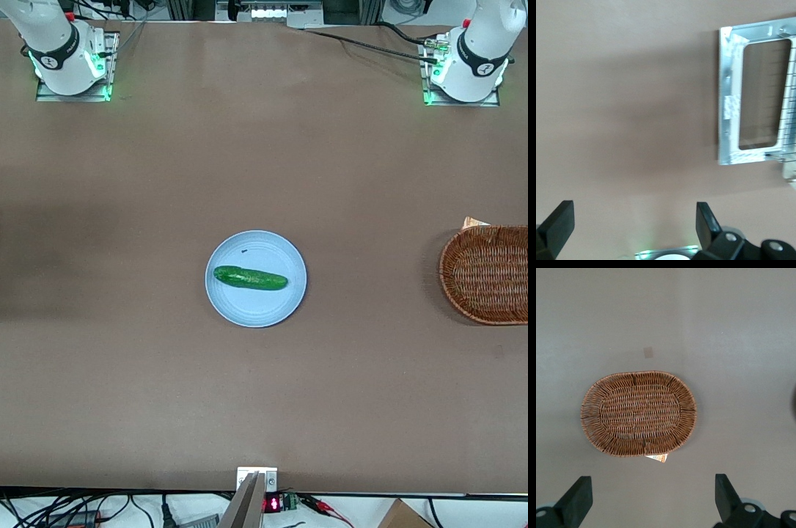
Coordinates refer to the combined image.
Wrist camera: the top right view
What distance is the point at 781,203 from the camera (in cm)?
61.2

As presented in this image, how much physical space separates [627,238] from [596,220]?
0.114 metres

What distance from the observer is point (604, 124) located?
1.497ft

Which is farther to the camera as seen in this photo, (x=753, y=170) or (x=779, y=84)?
(x=753, y=170)

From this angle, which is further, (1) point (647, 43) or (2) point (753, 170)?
(2) point (753, 170)

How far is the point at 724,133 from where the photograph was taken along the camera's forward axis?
1.495 feet

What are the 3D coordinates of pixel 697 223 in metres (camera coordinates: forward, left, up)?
(0.136, -0.020, -0.060)

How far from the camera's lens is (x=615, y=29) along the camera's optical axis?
38.0cm

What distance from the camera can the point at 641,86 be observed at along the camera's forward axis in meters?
0.430

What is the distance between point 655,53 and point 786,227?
2.109ft

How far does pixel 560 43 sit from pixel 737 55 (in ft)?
1.082

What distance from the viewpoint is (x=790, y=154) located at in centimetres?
47.4

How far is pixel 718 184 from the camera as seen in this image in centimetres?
56.0

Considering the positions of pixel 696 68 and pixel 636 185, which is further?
pixel 636 185

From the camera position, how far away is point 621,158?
1.635 feet

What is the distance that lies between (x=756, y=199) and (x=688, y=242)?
24.5 cm

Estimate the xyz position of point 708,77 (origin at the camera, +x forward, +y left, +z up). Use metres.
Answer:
(0.437, -0.087, 0.109)
